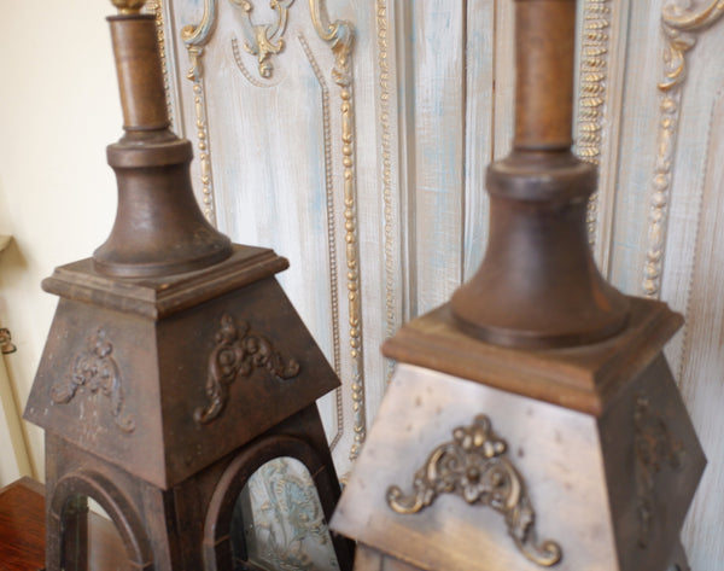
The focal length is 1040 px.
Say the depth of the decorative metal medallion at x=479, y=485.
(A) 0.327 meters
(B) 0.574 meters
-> B
